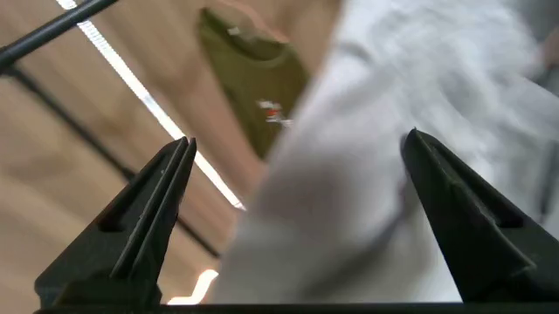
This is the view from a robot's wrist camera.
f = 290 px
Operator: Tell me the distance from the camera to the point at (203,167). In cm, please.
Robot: about 89.1 centimeters
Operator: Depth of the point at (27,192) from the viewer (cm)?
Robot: about 69.9 centimeters
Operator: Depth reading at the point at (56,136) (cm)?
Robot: about 66.7 centimeters
